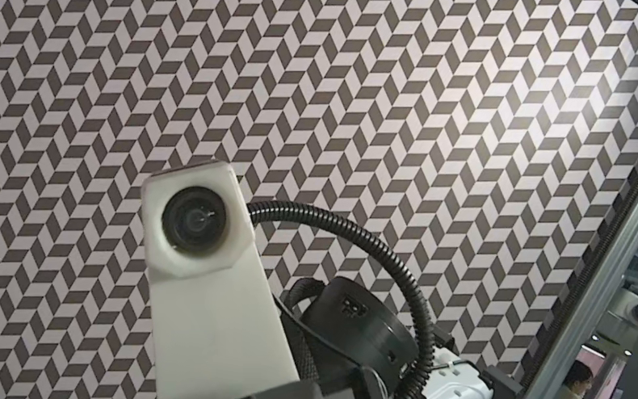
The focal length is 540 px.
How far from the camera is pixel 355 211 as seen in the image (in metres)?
0.769

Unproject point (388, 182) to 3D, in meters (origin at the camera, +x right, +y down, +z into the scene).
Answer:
(0.093, -0.023, 0.772)

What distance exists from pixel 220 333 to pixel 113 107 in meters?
0.625

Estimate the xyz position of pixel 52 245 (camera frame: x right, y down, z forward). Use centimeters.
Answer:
(-37.2, 6.4, 71.7)

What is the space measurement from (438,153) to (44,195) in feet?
1.803

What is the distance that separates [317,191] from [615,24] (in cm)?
46.9

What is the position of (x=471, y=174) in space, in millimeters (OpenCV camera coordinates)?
(205, -36, 786)

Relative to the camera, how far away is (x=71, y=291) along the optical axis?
0.724 meters

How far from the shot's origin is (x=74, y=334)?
2.385 feet

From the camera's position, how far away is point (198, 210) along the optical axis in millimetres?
176

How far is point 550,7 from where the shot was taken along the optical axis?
792 millimetres

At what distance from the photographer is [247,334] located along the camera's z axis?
0.563 ft

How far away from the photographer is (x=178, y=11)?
0.725 metres

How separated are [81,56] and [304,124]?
1.065 ft

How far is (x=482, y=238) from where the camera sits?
2.591ft

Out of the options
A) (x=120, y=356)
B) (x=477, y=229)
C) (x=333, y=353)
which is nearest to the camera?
(x=333, y=353)

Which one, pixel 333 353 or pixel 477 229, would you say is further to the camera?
pixel 477 229

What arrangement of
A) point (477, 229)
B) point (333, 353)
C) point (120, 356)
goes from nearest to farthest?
point (333, 353) → point (120, 356) → point (477, 229)

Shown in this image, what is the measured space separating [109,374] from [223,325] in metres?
0.651

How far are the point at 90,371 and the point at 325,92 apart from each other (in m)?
0.491

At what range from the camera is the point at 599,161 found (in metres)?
0.807

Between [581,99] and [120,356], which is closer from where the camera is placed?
[120,356]
